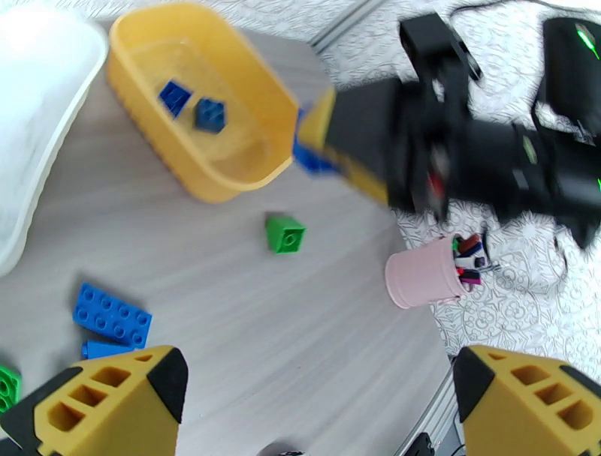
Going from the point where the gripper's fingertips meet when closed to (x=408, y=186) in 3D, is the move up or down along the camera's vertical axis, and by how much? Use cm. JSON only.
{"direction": "up", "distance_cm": 6.6}

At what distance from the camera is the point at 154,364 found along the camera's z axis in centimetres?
7.4

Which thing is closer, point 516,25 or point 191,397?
point 191,397

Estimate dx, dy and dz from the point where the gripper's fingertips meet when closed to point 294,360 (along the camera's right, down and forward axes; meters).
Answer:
(-0.020, 0.101, 0.226)

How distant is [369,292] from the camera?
44.0 centimetres

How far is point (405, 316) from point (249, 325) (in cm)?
28.7

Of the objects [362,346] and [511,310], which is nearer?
[362,346]

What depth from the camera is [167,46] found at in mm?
326

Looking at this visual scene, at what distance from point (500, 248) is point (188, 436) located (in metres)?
0.54

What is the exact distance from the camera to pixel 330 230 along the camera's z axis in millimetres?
433

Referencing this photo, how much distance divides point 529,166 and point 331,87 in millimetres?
523

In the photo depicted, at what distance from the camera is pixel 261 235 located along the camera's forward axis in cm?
34.8

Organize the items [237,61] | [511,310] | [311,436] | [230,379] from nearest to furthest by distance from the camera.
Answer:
[230,379]
[311,436]
[237,61]
[511,310]

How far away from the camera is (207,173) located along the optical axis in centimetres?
24.5

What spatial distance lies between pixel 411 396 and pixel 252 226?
0.36 metres

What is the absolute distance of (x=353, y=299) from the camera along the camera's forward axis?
0.41 metres

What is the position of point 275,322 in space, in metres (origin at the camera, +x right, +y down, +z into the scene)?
(-0.036, 0.106, 0.319)

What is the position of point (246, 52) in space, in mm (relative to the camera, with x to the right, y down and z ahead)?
(-74, -197, 323)

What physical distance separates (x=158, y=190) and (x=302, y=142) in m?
0.17

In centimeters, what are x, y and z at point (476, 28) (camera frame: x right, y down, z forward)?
(29.5, -34.2, 41.4)

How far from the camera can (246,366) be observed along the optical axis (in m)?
0.28

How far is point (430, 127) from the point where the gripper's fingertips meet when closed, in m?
0.12

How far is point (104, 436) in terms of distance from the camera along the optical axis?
0.147 ft

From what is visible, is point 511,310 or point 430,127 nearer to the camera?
point 430,127

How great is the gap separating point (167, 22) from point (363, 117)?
30.6cm

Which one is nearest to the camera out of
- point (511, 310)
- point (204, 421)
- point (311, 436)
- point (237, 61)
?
point (204, 421)

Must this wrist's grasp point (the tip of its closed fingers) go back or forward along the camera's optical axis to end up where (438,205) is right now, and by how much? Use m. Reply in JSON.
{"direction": "forward", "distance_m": 0.070}
